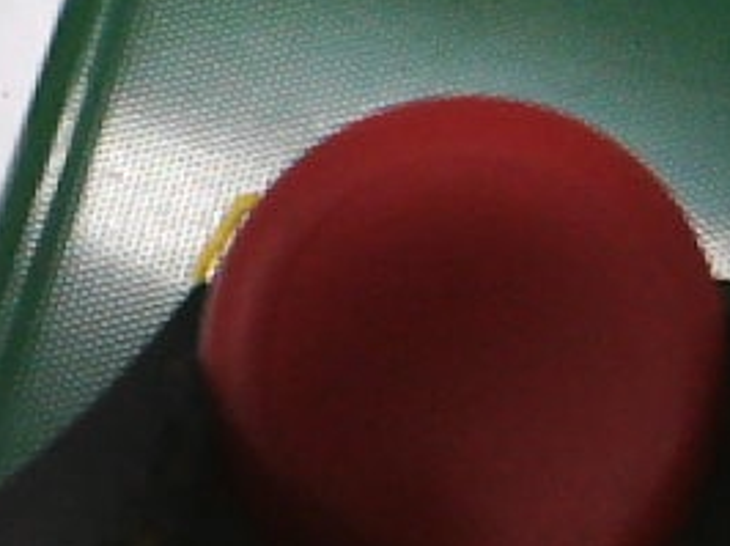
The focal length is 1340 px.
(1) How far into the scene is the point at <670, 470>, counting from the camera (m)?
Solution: About 0.105 m from the camera.
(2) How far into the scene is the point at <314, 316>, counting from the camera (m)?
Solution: About 0.104 m from the camera.
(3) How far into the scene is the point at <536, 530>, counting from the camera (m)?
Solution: About 0.104 m from the camera.
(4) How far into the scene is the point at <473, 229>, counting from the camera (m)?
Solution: About 0.104 m from the camera.
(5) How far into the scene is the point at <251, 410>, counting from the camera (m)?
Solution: About 0.104 m from the camera.
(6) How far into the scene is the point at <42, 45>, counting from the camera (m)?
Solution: About 0.243 m from the camera.
